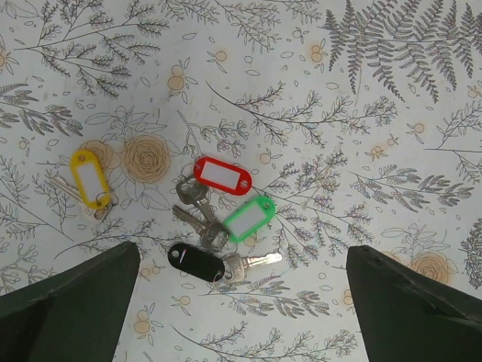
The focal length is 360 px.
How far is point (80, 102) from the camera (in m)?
0.282
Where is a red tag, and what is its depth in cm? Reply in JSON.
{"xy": [218, 175], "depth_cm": 29.0}
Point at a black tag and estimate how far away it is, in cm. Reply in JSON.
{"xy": [187, 258], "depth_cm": 29.2}
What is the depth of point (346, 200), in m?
0.302
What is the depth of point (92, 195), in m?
0.283
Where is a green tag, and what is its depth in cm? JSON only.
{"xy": [257, 212], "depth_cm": 29.4}
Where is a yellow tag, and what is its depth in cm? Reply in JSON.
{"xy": [87, 173], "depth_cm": 28.2}
